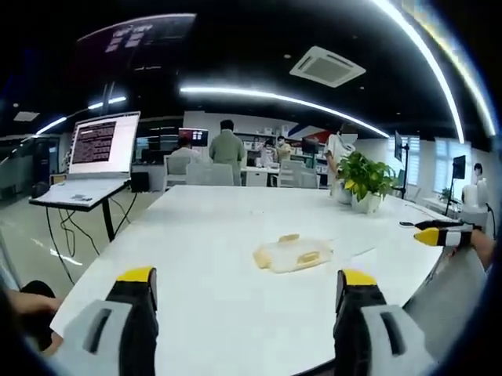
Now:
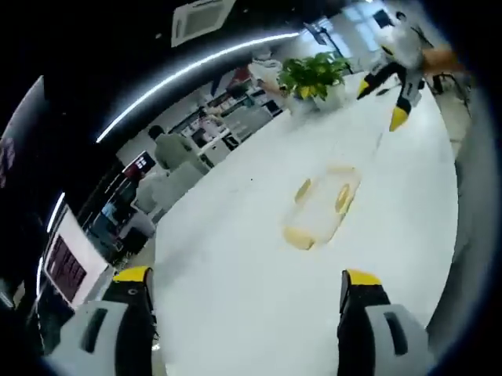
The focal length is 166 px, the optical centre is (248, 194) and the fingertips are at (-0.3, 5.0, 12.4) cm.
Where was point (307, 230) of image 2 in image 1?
[271, 259]
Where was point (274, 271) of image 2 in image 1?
[230, 264]
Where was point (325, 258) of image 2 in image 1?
[269, 281]
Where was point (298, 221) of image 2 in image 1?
[270, 251]
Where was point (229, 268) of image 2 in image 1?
[202, 244]
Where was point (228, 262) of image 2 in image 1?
[205, 241]
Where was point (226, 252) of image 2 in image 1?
[208, 236]
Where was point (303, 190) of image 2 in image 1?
[289, 238]
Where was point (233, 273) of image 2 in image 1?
[202, 249]
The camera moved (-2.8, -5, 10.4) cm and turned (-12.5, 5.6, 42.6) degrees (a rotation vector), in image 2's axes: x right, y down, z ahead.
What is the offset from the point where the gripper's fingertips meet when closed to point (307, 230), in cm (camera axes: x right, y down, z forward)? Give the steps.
Same point in image 1: (271, 259)
Lens distortion: small
Without the rotation = (271, 259) rotated by (12.5, -5.6, -42.6) degrees = (278, 198)
Disparity in y = 198 - 230 = -32 px
Pixels from centre = 198 - 194 = 4 px
Depth = (focal length * move down - pixels from centre * move ahead) / disparity = (166 * (-5) - 4 * 10.4) / (-32) = (-830 - 41.6) / (-32) = -871.6 / (-32) = 27.2 cm
Right of the camera: about 10.4 cm
Down from the camera: about 6.3 cm
Offset = (right, down, depth) - fingertips = (10.4, 6.3, 27.2) - (-0.3, 5.0, 12.4) = (10.7, 1.3, 14.8) cm
Between the fingers? no
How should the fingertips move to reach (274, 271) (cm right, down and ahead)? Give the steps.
Same point in image 1: (230, 264)
Lens distortion: small
Without the rotation = (230, 264) rotated by (12.5, -5.6, -42.6) degrees = (253, 227)
Disparity in y = 227 - 271 = -44 px
Pixels from centre = 227 - 194 = 33 px
Depth = (focal length * move down - pixels from centre * move ahead) / disparity = (166 * (-5) - 33 * 10.4) / (-44) = (-830 - 343.2) / (-44) = -1173.2 / (-44) = 26.7 cm
Right of the camera: about 4.5 cm
Down from the camera: about 13.6 cm
Offset = (right, down, depth) - fingertips = (4.5, 13.6, 26.7) - (-0.3, 5.0, 12.4) = (4.8, 8.6, 14.3) cm
Between the fingers? no
